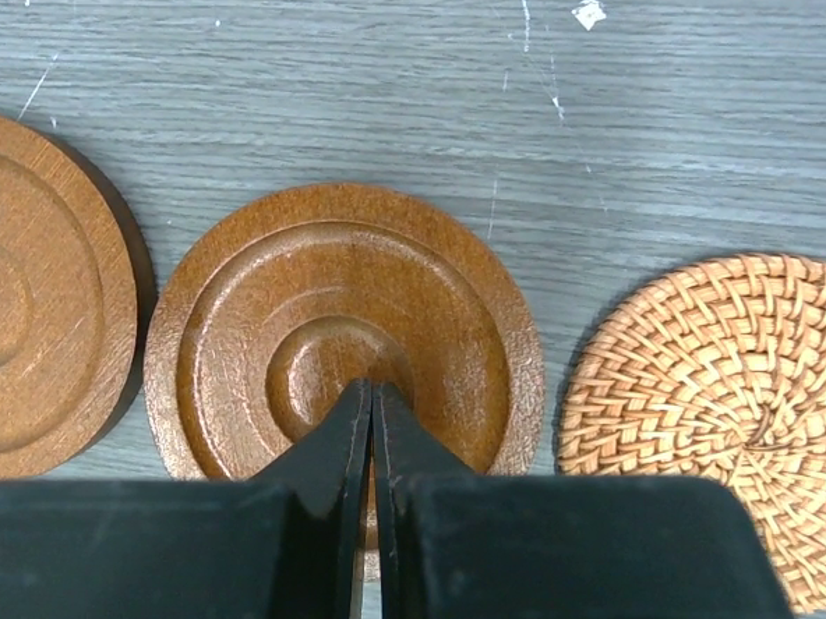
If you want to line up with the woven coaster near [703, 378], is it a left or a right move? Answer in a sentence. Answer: To center on the woven coaster near [703, 378], the arm must translate right.
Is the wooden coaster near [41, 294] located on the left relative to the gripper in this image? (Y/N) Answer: Y
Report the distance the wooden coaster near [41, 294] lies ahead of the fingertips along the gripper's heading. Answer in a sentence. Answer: Only counting the approach direction, the wooden coaster near [41, 294] is forward of the fingertip plane by 2.5 centimetres.
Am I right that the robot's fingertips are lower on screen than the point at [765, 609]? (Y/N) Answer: N.
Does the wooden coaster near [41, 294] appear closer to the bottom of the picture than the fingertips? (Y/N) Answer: N.
